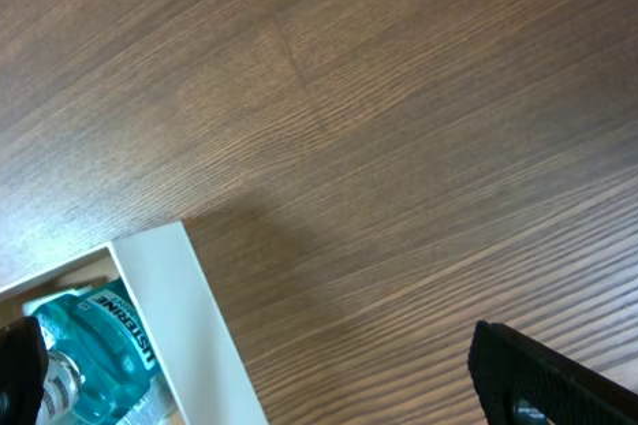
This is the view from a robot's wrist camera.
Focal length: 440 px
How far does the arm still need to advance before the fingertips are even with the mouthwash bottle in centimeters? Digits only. 9.4
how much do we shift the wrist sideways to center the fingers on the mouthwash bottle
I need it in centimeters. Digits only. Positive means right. -8.7
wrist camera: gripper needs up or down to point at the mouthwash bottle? down
